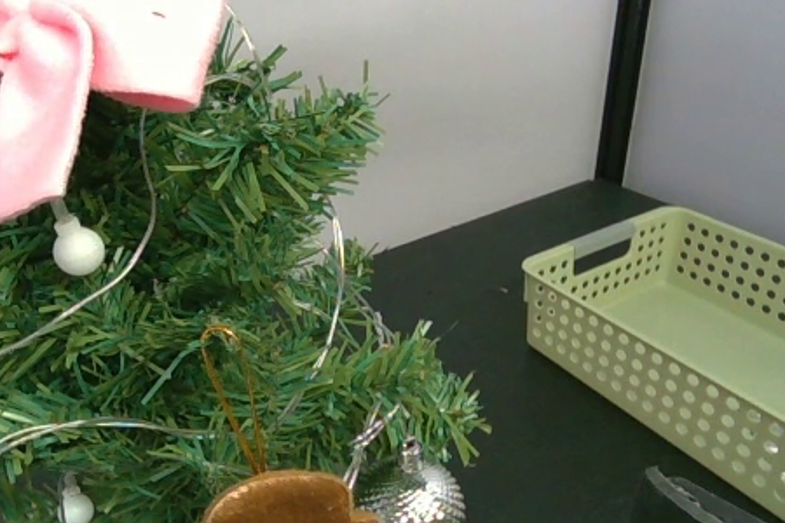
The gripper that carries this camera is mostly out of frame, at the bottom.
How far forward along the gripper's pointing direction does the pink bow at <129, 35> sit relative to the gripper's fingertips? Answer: 10.8 centimeters
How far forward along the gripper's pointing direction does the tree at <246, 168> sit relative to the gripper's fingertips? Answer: 12.4 centimeters
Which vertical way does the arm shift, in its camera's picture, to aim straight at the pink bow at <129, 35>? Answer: up
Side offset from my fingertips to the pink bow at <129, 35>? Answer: left: 4.8 centimeters
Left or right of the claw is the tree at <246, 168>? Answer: left
